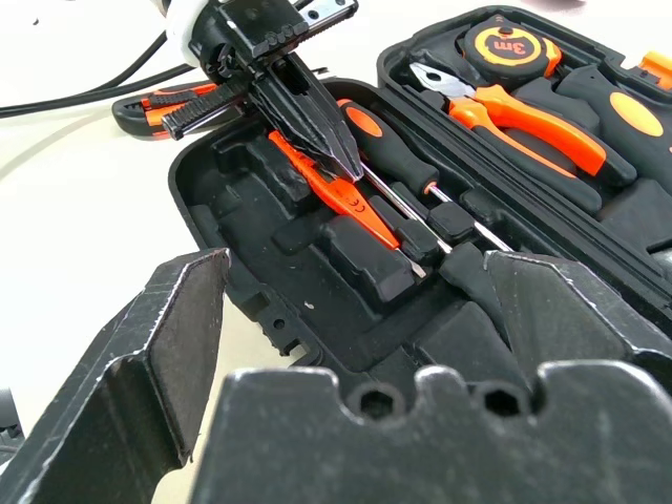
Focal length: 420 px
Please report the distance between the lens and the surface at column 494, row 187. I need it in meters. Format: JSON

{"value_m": 0.214}

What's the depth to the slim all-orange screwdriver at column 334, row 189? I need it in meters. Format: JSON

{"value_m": 0.221}

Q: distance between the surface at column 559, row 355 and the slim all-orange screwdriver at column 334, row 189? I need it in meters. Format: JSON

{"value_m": 0.162}

